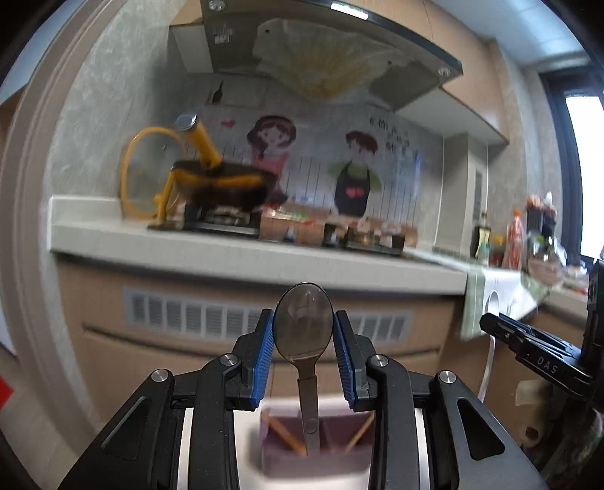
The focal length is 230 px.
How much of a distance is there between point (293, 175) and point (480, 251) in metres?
0.927

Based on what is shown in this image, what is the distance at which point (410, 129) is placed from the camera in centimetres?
98.0

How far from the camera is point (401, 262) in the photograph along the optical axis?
41.1 cm

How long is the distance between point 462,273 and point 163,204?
0.852 m

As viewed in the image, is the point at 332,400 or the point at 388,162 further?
the point at 388,162

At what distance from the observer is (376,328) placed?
449 millimetres

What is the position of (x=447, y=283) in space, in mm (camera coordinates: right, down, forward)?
(323, 64, 445)

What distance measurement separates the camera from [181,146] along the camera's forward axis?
69.0cm

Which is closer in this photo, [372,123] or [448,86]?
[448,86]

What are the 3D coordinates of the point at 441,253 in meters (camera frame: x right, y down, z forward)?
(0.702, -0.005, 1.034)

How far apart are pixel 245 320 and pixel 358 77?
886 millimetres

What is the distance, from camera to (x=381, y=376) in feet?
0.238

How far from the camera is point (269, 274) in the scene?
1.172ft

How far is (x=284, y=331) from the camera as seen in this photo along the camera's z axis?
0.122m

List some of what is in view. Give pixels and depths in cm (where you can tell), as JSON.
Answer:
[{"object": "dark metal spoon", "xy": [302, 326]}, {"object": "yellow handle", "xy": [215, 180], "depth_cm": 48.0}, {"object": "kitchen counter", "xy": [245, 256], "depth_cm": 34.4}, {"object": "maroon utensil bin", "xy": [339, 463]}, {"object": "vent panel", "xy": [188, 314], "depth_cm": 36.3}]

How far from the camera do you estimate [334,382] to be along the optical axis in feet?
1.489

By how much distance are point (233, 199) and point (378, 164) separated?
0.740m

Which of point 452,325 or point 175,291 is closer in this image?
point 175,291
